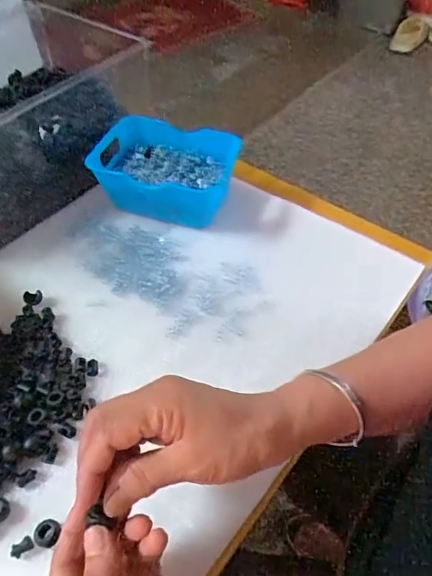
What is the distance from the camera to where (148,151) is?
20.96 inches

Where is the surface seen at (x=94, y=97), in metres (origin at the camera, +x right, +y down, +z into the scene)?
(-0.138, -0.218, 0.523)

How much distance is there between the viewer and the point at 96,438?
26.1 centimetres

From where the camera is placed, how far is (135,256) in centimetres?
48.9

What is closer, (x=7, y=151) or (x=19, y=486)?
(x=19, y=486)

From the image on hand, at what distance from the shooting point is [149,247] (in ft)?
1.631

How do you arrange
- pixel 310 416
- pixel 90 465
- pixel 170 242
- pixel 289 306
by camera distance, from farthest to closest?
pixel 170 242
pixel 289 306
pixel 310 416
pixel 90 465

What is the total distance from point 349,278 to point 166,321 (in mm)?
191

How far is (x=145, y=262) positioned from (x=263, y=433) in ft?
0.844

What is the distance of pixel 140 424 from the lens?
0.258 metres

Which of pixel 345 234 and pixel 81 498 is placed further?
pixel 345 234

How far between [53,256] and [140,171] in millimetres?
135

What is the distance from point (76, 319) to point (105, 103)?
0.260 m

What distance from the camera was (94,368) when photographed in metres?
0.409

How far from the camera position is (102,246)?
1.646ft

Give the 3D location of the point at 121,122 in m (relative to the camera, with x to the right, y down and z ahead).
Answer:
(-0.108, -0.189, 0.523)

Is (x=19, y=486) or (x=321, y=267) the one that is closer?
(x=19, y=486)

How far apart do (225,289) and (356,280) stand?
13.6cm

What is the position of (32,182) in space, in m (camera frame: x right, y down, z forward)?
(-0.198, -0.114, 0.496)

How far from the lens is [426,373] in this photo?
32.4 cm

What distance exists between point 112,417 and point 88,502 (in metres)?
0.047

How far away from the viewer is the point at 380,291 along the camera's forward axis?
1.515 feet

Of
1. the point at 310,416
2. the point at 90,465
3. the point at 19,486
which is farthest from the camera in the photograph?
the point at 19,486
